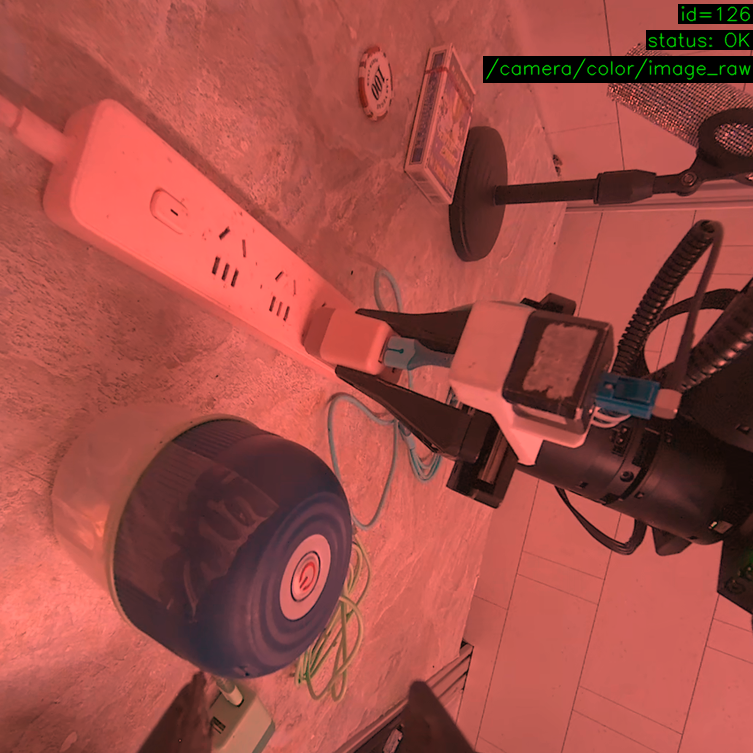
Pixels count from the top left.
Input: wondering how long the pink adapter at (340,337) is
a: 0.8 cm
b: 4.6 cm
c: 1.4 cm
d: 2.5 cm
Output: b
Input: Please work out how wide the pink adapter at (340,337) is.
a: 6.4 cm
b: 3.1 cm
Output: b
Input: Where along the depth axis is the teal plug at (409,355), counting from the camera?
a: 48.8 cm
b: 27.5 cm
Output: b
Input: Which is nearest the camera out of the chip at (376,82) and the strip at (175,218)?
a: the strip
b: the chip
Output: a
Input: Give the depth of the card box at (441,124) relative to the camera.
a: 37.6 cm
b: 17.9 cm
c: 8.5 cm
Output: a
